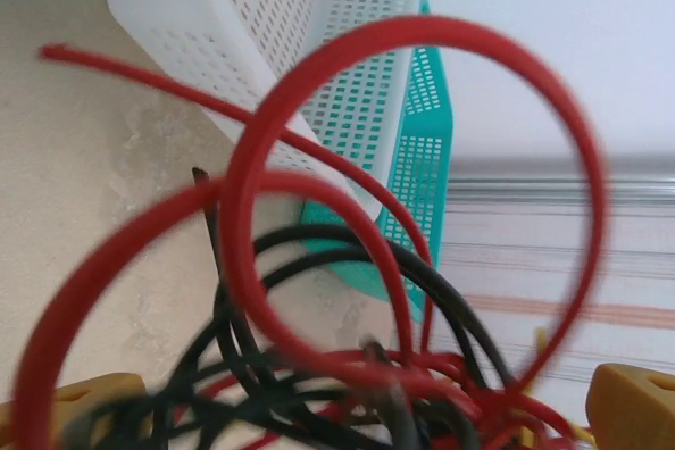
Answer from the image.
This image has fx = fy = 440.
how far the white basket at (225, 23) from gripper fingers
16.6 centimetres
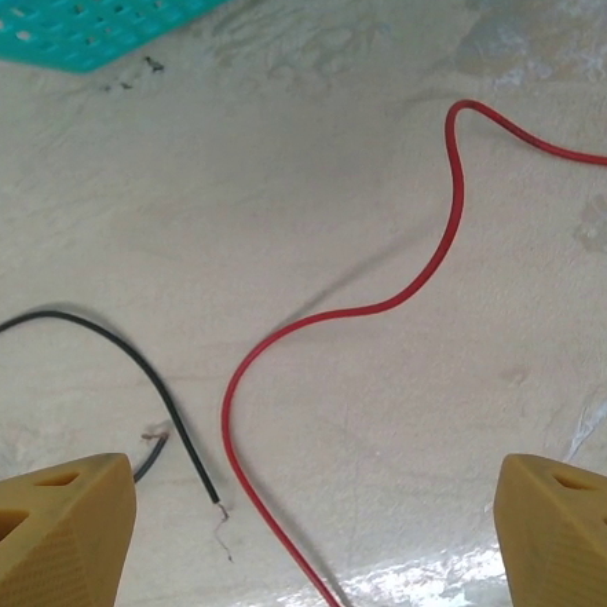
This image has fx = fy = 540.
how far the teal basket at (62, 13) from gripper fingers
17.4 centimetres
